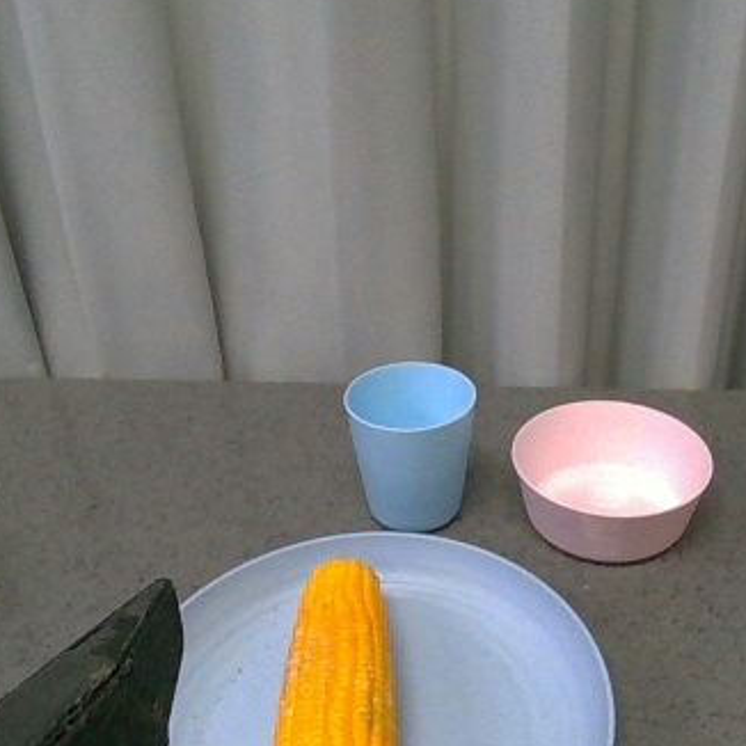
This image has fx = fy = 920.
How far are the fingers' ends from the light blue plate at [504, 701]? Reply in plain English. My estimate: 35 cm.
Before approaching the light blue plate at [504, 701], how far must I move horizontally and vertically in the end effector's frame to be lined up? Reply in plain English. You'd move 1 cm to the right and 27 cm down.
